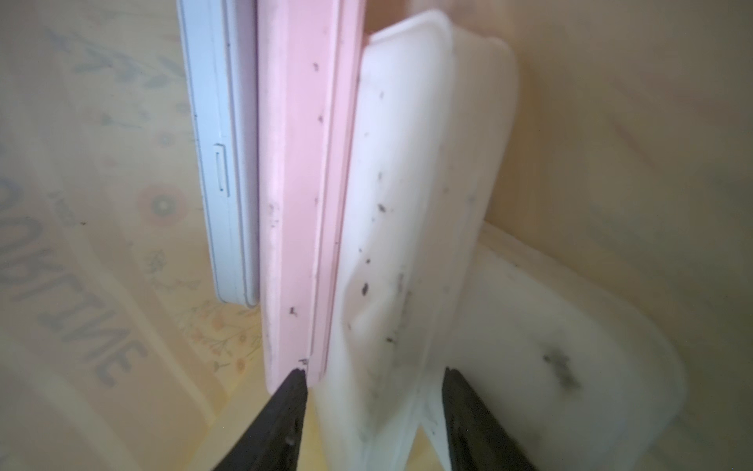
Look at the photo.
In gripper coordinates, the vertical delta from the gripper's pointing axis to the blue-grey case at [228, 163] is 5.9 centimetres up.
The displacement from the fingertips to the pink case at [301, 163] in the end-effector frame is 2.7 centimetres left, 6.6 centimetres up and 3.4 centimetres forward.
Along the tool axis, the blue-grey case at [228, 163] sits beyond the tool tip by 6.4 centimetres.
